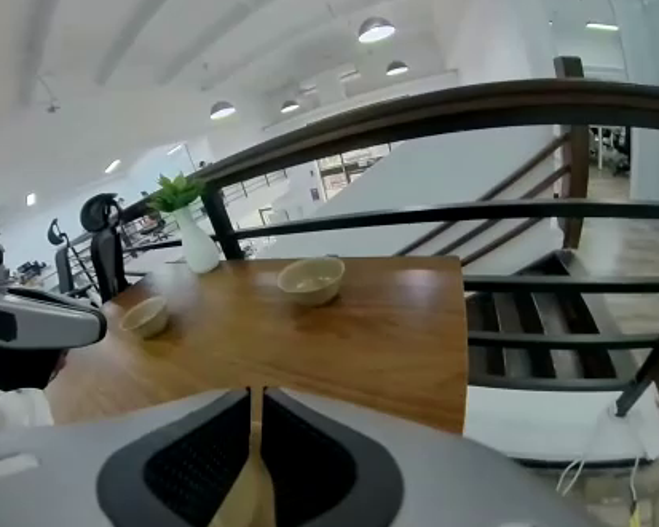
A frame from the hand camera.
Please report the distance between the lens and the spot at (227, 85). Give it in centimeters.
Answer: Its depth is about 469.4 cm.
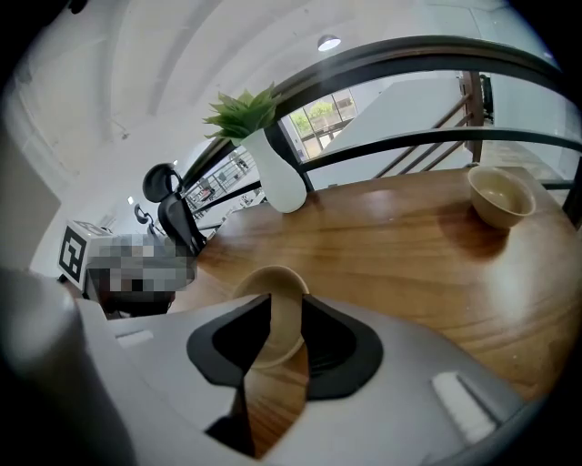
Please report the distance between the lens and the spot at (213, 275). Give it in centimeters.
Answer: Its depth is about 33.6 cm.
